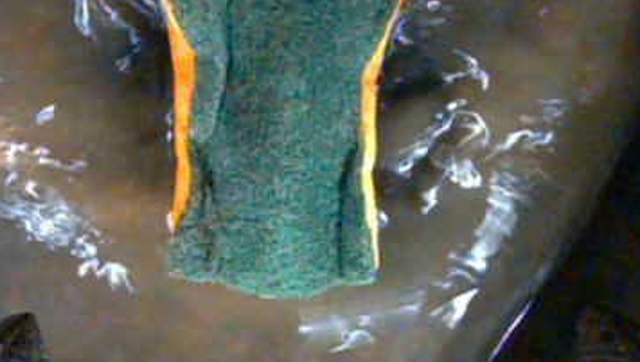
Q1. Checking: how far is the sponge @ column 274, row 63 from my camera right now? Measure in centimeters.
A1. approximately 11.1 centimeters

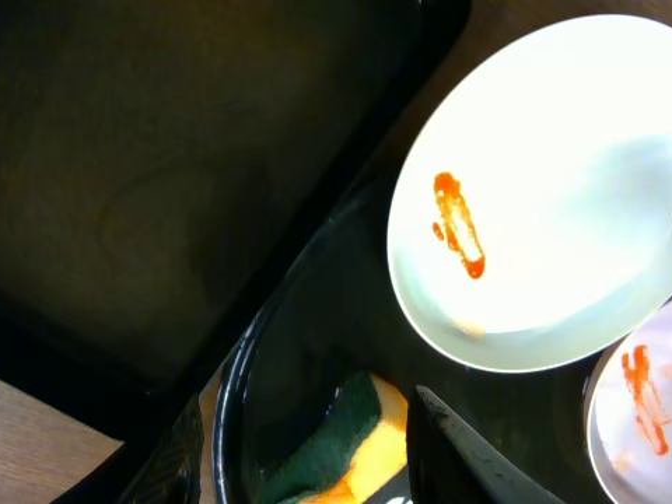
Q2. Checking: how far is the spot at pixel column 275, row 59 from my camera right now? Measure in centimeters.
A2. approximately 22.9 centimeters

